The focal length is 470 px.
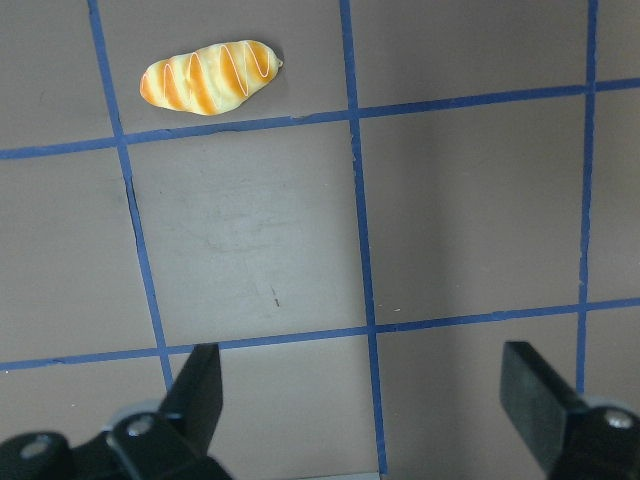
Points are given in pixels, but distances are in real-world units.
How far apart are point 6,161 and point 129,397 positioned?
291 millimetres

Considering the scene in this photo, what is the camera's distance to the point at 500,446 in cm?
56.9

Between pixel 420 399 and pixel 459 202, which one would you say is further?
pixel 420 399

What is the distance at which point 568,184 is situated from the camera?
49.2cm

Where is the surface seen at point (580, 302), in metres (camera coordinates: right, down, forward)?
(0.284, 0.072, 0.525)

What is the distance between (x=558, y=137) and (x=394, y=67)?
18.4 centimetres

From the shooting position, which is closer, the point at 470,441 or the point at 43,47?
the point at 43,47

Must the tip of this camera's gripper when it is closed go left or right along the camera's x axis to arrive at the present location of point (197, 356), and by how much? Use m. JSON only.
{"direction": "left", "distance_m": 0.048}

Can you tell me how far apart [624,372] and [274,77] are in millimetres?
519

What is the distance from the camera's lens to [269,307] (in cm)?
52.2

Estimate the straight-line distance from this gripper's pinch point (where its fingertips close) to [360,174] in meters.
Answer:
0.345

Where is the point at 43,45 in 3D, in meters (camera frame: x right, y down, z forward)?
(-0.276, -0.187, 0.452)

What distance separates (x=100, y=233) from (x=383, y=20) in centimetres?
36.3

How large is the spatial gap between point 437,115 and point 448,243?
13.5 centimetres

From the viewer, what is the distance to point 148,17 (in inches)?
17.62

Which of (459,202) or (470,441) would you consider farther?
(470,441)

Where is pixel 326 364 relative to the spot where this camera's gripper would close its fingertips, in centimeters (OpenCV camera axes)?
(-1.3, 10.7, 38.0)

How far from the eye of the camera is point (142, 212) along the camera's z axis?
19.42 inches

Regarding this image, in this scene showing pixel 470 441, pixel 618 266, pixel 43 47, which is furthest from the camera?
pixel 470 441

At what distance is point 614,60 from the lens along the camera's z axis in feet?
1.519

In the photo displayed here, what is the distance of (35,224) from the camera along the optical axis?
0.494 meters

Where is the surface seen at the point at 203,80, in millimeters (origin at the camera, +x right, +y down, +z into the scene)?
(-113, -144, 425)

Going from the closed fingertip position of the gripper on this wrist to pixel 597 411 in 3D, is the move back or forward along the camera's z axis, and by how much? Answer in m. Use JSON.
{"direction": "back", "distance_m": 0.053}

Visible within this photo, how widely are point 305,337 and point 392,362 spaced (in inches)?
4.13

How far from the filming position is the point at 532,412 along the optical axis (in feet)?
0.404

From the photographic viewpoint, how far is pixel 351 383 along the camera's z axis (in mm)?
546

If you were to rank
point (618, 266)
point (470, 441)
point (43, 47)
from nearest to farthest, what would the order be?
point (43, 47) → point (618, 266) → point (470, 441)
